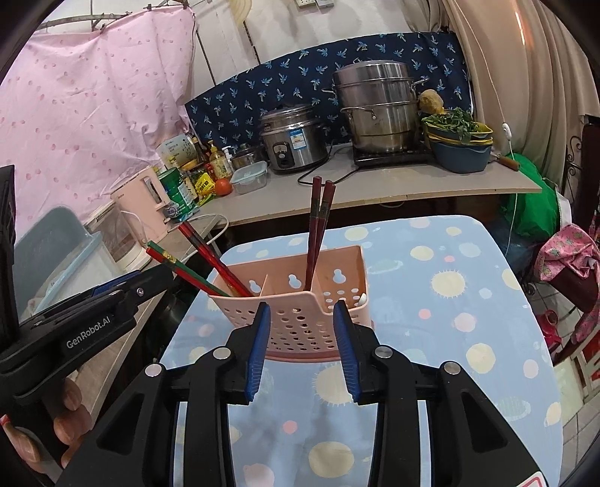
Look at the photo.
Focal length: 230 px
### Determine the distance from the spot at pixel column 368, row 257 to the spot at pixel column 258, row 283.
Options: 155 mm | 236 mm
236 mm

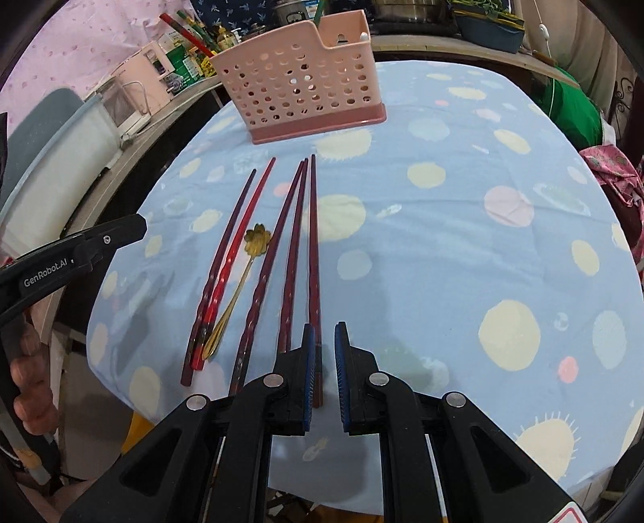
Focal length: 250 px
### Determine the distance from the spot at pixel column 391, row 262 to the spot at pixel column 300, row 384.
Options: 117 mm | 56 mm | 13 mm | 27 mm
117 mm

